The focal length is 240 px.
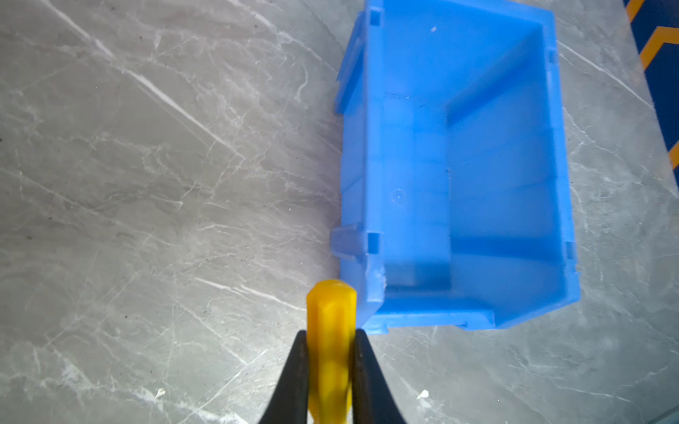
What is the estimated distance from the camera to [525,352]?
10.93 inches

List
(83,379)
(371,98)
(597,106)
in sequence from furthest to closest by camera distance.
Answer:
(597,106)
(83,379)
(371,98)

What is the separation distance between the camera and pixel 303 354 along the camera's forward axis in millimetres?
74

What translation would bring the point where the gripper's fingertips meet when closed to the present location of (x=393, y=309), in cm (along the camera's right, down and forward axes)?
(5.0, 2.7, 10.2)

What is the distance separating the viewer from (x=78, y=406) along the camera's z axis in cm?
19.1

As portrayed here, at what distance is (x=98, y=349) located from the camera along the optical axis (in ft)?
0.650

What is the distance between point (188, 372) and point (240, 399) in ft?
0.168

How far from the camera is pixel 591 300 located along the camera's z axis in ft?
1.003

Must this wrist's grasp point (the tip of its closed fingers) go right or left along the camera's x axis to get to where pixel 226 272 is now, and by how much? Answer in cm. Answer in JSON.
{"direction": "left", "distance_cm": 9.9}

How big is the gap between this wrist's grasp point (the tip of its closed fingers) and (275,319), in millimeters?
152

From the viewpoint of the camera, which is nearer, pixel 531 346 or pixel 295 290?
pixel 295 290

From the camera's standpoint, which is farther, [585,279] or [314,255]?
[585,279]

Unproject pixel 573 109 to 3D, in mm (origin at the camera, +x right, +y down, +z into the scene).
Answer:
(342, -131, 337)

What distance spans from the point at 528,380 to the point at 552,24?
33.9 centimetres

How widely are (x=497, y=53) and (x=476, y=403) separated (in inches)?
13.13

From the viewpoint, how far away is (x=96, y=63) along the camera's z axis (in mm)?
224

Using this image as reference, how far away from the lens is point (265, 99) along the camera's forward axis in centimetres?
25.0

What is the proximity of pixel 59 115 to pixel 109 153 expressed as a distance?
0.171ft

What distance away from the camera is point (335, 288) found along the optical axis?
0.079 meters

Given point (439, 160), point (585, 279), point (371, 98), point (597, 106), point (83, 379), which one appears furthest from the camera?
point (597, 106)

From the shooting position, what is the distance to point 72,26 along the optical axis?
0.733ft

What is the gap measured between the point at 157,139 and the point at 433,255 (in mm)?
302

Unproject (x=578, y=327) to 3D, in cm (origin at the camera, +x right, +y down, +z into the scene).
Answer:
(30.7, 14.0, 29.7)

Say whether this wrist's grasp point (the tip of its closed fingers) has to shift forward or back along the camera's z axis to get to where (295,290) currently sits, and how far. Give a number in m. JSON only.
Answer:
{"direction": "forward", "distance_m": 0.139}

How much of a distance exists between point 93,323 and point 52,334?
0.028 m

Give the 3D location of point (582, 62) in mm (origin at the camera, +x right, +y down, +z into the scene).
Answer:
(369, -201, 351)
